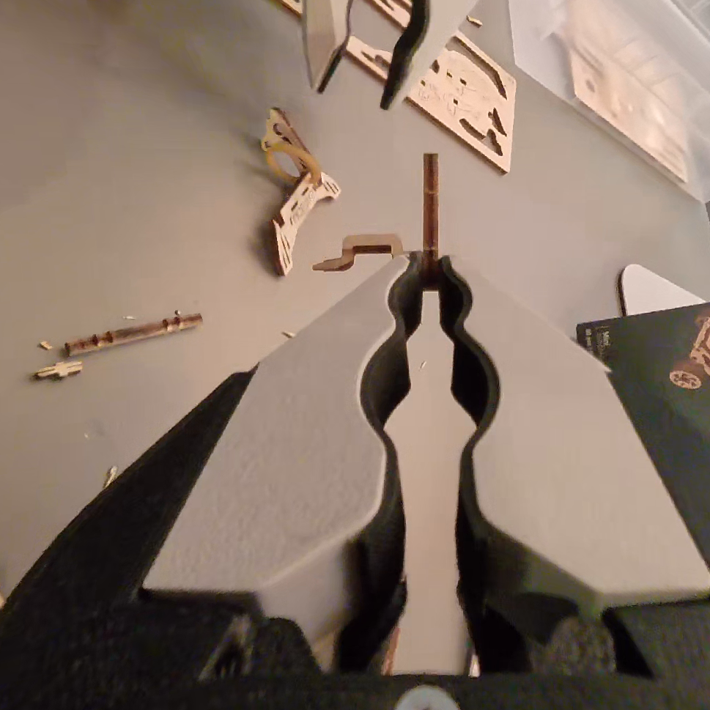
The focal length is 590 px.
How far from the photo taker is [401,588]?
0.226 m

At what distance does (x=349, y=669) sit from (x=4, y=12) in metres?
0.250

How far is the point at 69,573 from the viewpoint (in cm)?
7.2

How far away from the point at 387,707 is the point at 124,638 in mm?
28

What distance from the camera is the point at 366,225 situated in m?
0.275

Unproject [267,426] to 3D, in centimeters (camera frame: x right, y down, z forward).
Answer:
(-1.1, 1.0, 8.7)

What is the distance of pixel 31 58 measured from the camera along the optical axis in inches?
8.38

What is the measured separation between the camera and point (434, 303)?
10.90 inches

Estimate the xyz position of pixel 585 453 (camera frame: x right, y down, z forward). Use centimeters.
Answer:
(3.2, 1.3, 7.8)

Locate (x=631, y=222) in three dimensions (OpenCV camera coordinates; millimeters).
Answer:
(217, -104, 426)

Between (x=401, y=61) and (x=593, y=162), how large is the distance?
0.818 feet

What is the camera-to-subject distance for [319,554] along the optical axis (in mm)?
70

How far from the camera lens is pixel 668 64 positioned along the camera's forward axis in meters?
0.375

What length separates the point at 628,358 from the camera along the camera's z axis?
298 millimetres

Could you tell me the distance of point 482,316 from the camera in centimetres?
10.6
